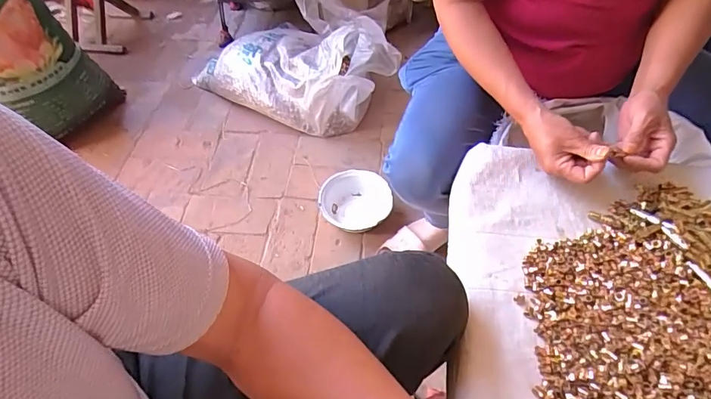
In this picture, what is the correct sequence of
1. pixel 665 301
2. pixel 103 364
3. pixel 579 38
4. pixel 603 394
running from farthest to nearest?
pixel 579 38
pixel 665 301
pixel 603 394
pixel 103 364

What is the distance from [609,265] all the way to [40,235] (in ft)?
1.846

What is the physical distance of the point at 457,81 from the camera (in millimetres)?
694

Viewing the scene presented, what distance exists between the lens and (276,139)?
3.977 ft

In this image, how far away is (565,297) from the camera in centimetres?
48.9

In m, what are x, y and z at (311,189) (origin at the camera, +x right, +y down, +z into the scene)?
(-0.115, -0.026, 1.116)

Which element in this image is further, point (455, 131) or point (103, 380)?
point (455, 131)

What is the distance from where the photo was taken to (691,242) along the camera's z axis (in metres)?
0.525

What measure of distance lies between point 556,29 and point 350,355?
58.8 cm

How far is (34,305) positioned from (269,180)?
92.1 centimetres

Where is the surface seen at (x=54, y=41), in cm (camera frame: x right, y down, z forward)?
(-73.5, -38.5, 105.3)

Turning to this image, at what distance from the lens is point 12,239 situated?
7.89 inches

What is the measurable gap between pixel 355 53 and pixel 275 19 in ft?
1.400

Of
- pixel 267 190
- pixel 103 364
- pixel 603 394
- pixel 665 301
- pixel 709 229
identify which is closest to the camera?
pixel 103 364

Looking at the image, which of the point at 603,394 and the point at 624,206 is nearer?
the point at 603,394

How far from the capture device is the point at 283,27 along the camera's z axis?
131.7cm

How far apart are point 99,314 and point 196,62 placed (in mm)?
1293

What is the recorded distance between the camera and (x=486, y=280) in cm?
51.4

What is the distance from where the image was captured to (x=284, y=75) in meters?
1.168

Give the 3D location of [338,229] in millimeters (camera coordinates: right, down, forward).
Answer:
(-41, 72, 1044)

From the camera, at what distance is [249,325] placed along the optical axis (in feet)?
1.113

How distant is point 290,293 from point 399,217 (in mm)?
692

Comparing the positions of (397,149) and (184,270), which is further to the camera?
(397,149)
